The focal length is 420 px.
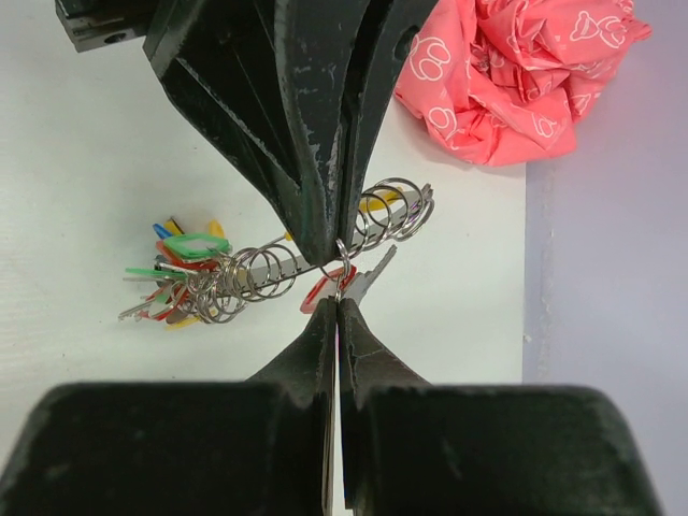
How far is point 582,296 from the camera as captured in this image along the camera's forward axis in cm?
60.0

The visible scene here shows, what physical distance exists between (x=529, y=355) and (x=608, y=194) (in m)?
0.26

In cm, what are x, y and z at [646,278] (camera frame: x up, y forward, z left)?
(-2.5, 53.8, -39.2)

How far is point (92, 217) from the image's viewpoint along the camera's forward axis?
10.33 inches

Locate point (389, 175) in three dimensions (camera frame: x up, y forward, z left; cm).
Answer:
(8.7, 43.5, -4.8)

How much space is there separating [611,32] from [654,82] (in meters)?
0.13

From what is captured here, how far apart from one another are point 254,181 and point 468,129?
42.2 centimetres

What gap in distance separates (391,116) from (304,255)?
32.6 centimetres

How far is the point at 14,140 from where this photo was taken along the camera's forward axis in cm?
23.5

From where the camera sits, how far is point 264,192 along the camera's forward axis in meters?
0.14

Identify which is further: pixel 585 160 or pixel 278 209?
pixel 585 160

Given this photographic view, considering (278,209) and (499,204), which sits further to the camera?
(499,204)

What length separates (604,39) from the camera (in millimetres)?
447

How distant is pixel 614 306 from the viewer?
56.8 cm

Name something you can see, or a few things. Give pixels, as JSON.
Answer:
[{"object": "small ring", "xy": [340, 255]}, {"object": "red key", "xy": [320, 294]}]

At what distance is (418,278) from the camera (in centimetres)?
47.2

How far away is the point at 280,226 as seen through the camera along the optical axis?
35.1 centimetres

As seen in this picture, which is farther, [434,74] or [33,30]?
[434,74]
